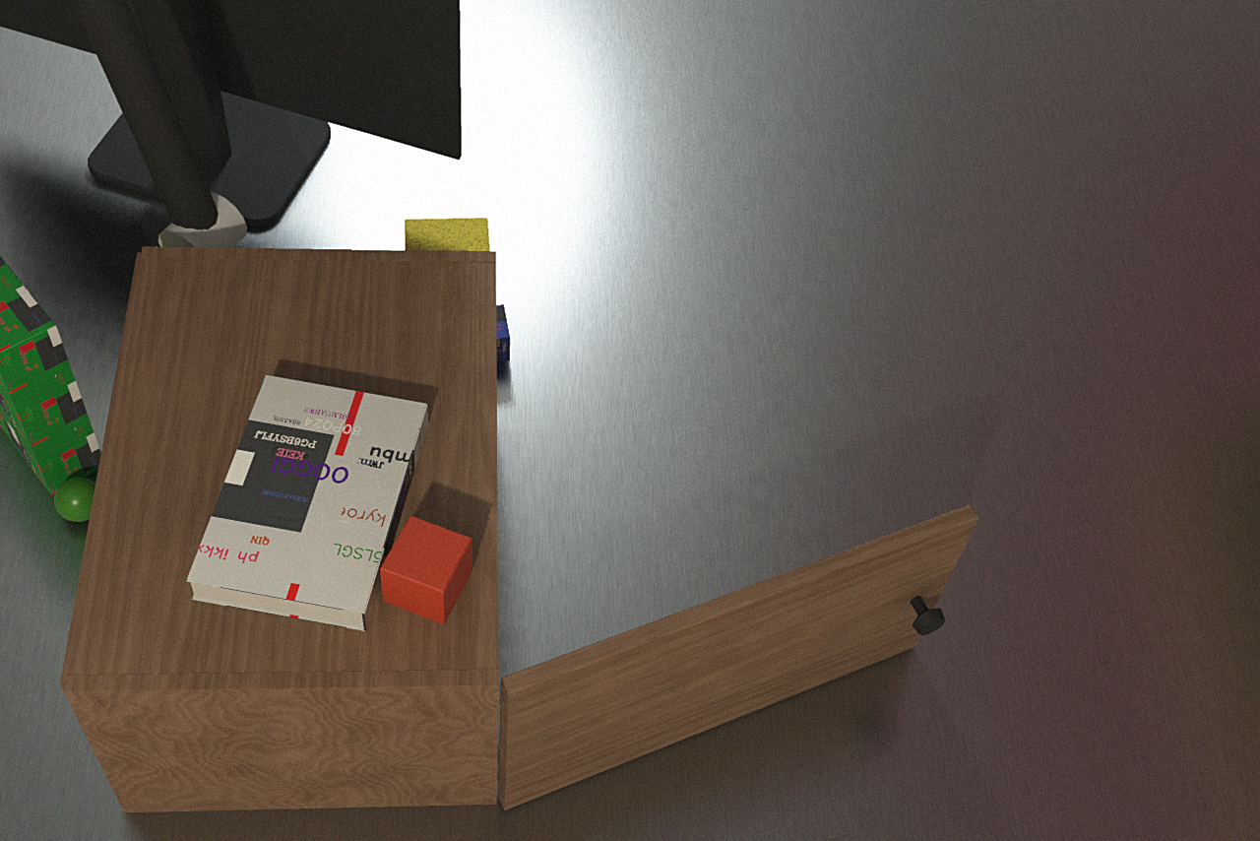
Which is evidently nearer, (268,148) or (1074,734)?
(1074,734)

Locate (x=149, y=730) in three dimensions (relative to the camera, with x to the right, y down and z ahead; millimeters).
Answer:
(-345, 222, 1088)

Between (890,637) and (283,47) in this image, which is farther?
(283,47)

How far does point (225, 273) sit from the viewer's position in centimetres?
125.8

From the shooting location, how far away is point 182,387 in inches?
46.74

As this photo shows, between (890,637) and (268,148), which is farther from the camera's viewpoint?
(268,148)

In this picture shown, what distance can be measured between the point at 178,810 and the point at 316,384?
14.27 inches

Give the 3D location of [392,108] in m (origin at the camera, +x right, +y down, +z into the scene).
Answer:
(-0.235, -0.308, 1.497)

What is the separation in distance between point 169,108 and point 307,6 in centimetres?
23.3

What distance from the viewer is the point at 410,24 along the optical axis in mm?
1403

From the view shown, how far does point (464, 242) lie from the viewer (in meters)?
1.541

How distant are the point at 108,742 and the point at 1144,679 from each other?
0.874m

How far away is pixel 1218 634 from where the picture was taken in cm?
138.5

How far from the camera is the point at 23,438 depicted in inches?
52.18

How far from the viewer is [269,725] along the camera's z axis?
1.092 m

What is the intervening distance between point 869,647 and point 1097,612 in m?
0.241

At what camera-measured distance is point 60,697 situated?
1260 millimetres
